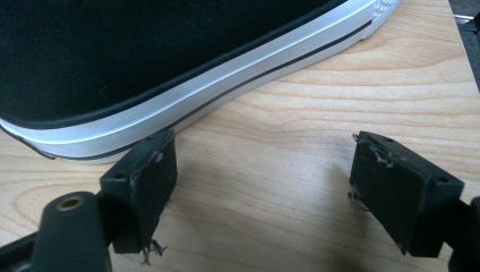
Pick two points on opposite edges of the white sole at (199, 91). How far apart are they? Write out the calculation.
Actual size ≈ 17.1 cm
Opposite edges: (35, 148), (374, 31)
Size in the image = sqrt((374 - 35)^2 + (148 - 31)^2) = 359 px
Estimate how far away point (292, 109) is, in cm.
12.2
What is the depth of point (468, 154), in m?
0.110
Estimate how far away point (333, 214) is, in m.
0.099
